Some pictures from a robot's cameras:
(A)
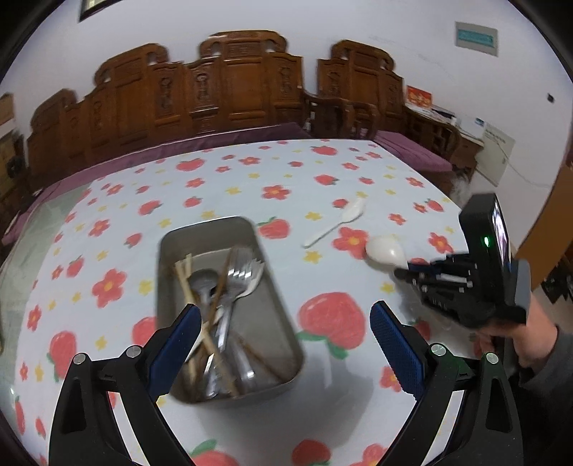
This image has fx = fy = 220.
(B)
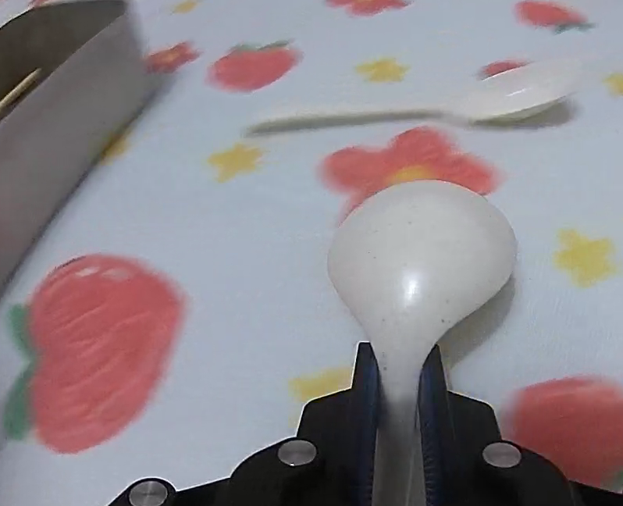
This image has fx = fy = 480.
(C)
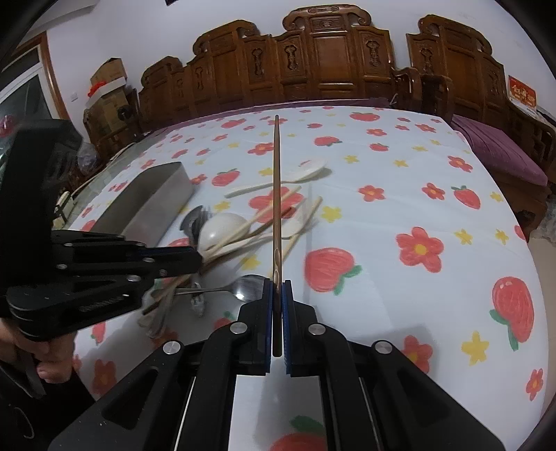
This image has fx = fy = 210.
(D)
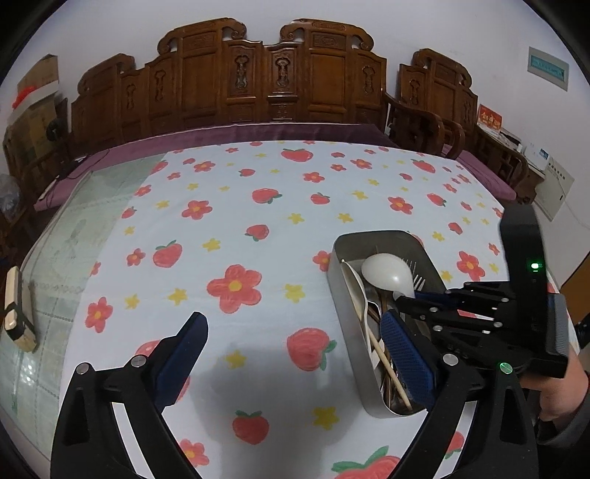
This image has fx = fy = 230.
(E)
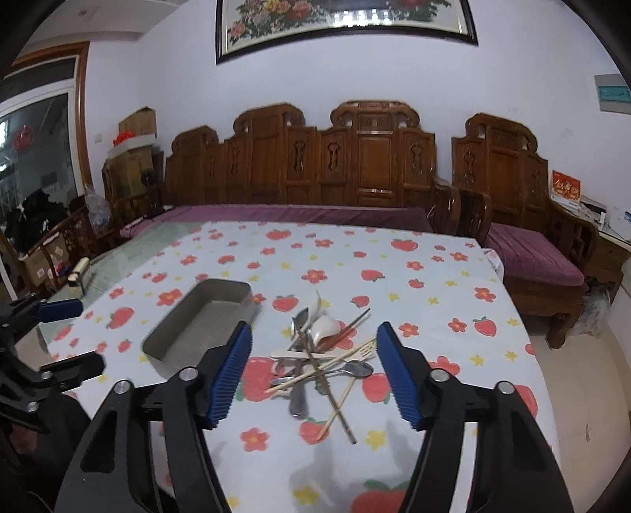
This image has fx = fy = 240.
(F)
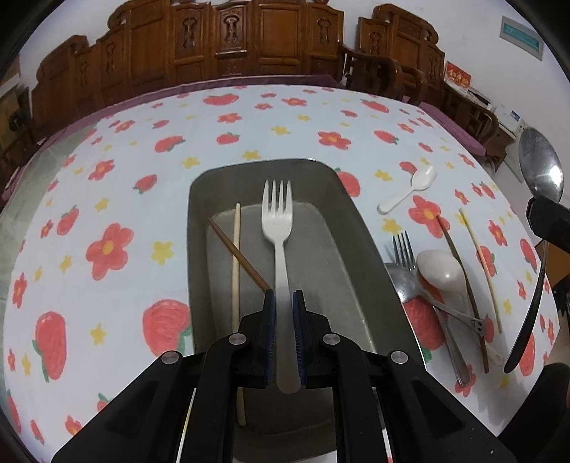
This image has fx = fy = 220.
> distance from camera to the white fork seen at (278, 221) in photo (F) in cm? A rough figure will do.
17 cm
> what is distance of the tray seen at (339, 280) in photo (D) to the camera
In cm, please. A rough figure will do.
24 cm
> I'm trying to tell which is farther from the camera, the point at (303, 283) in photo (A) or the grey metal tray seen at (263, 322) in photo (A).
The point at (303, 283) in photo (A)
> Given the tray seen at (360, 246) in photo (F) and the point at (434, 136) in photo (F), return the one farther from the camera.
The point at (434, 136) in photo (F)
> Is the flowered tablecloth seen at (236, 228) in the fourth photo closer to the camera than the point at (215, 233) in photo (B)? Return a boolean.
False
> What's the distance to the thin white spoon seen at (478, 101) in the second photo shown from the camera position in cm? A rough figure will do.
20 cm
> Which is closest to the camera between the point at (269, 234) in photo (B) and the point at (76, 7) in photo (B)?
The point at (269, 234) in photo (B)
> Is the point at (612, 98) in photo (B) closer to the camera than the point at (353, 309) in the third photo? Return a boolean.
False
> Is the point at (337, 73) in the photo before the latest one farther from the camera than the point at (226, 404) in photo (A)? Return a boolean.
True
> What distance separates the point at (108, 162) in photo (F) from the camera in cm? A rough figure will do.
26 cm
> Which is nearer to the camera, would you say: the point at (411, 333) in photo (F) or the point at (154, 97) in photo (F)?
The point at (411, 333) in photo (F)
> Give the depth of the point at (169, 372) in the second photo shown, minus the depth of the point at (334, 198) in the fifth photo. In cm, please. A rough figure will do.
-124 cm
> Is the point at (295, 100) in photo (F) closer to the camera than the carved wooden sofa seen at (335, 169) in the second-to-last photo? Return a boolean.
True
